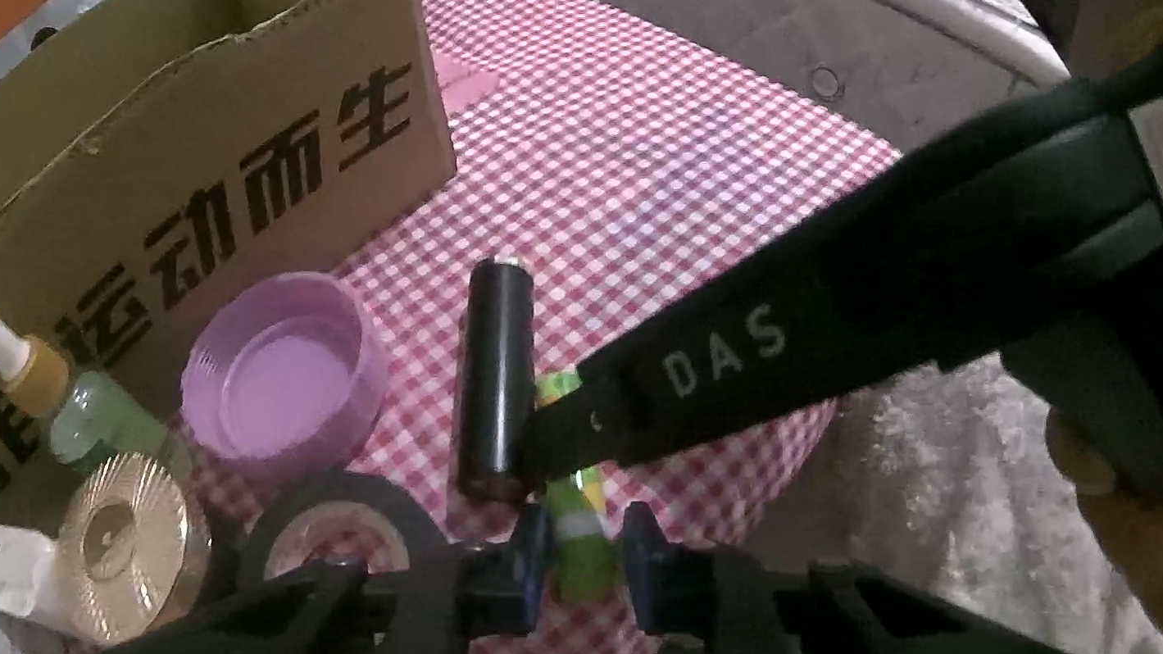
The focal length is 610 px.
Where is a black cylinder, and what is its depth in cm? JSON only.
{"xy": [494, 383], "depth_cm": 17.4}
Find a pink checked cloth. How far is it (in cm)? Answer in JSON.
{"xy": [661, 161], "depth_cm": 25.4}
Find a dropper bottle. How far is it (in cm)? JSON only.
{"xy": [62, 403], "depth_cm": 13.2}
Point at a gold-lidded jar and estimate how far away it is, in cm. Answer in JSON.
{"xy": [124, 547], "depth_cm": 13.0}
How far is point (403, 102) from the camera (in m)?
0.206
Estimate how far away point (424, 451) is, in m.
0.189
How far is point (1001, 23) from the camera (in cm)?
33.5
